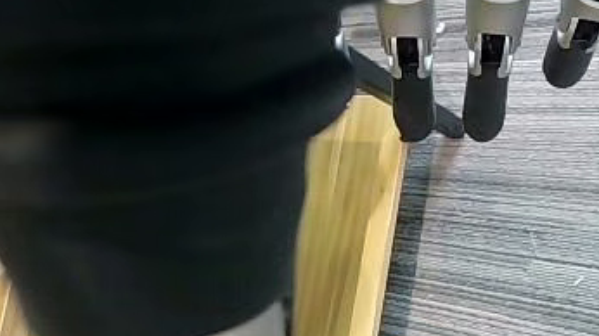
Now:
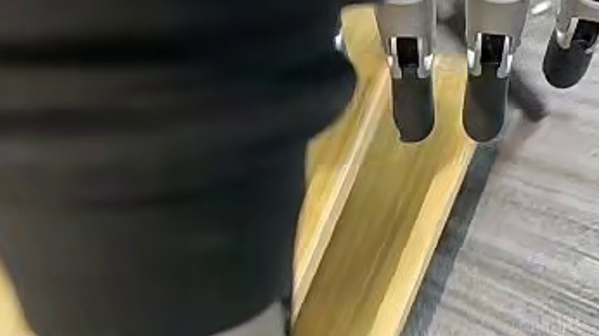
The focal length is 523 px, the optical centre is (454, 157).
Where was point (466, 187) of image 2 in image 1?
[403, 220]
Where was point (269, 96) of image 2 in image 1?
on the gripper
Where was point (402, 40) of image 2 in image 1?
on the gripper
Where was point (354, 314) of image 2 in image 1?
out of view
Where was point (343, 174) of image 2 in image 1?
hidden
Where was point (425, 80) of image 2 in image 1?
on the gripper
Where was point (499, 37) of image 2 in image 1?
on the gripper
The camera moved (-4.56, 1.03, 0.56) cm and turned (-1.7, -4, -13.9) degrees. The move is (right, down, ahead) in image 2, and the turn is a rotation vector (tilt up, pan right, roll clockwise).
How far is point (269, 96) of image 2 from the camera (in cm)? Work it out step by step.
Same point in image 1: it moves with the camera, so can't triangulate
Depth ~ 5.1 cm
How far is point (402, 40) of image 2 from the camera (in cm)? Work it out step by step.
Same point in image 1: it moves with the camera, so can't triangulate
Depth ~ 13.6 cm
